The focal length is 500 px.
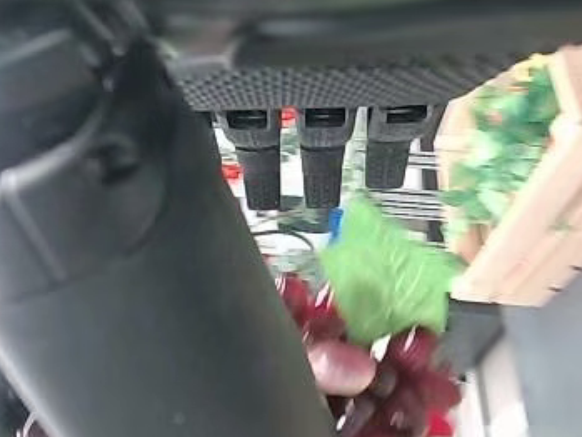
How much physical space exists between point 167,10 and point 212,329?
3.7cm

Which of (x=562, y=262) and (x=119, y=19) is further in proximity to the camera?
(x=562, y=262)

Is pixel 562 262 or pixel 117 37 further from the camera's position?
pixel 562 262

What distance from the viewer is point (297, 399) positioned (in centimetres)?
7.4

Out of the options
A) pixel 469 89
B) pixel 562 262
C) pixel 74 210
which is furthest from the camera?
pixel 562 262

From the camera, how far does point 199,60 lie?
0.210ft

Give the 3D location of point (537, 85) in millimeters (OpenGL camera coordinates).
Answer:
(302, 161, -649)

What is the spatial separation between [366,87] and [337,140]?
63mm

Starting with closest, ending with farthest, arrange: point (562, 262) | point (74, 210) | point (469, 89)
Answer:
point (74, 210) < point (469, 89) < point (562, 262)

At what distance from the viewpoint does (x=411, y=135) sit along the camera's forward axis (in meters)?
0.14

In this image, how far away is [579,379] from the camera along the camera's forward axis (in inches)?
26.64

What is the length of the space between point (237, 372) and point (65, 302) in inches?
0.96

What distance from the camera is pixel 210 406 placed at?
6.4 centimetres

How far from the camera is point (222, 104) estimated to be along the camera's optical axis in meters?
0.09

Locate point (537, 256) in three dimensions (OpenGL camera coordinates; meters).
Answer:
(0.323, -0.050, -0.676)

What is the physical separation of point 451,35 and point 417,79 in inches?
0.92

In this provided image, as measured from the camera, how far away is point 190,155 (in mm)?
62

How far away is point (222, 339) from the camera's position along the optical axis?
6.5 cm

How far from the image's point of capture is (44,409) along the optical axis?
0.196ft

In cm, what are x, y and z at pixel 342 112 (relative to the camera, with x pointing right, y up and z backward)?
(1.3, 2.7, -13.0)
